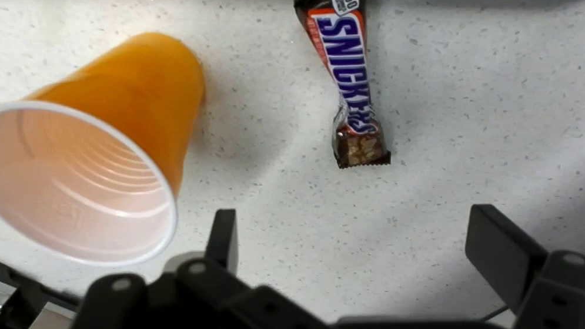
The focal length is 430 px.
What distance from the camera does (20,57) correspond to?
27.4cm

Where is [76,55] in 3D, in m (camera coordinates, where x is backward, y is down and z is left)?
(-0.270, -0.070, 0.138)

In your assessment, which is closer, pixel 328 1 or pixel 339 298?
pixel 328 1

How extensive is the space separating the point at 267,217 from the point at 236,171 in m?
0.051

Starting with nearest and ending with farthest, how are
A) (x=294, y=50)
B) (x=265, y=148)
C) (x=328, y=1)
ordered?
(x=328, y=1), (x=294, y=50), (x=265, y=148)

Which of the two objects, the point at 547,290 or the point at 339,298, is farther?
the point at 339,298

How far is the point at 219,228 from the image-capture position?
141 mm

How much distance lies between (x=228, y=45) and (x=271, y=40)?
0.026 metres

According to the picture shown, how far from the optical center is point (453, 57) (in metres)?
0.252

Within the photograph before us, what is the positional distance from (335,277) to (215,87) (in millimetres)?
200

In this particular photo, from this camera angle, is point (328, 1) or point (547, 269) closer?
point (547, 269)

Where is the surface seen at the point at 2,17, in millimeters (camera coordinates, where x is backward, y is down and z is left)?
(-259, -91, 179)

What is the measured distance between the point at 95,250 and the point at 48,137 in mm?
62

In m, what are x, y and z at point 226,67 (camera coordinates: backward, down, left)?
(-0.267, -0.060, 0.042)

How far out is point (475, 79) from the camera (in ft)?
0.851

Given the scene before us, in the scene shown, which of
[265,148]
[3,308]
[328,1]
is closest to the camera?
[328,1]

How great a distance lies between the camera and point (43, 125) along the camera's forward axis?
202 millimetres

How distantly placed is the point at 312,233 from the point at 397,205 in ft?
0.233

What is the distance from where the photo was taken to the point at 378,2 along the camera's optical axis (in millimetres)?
237

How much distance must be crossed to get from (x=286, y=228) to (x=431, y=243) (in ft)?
0.376

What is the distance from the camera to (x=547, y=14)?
0.235 m

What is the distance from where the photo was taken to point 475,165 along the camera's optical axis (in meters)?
0.295

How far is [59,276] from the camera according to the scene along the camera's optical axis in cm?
41.6
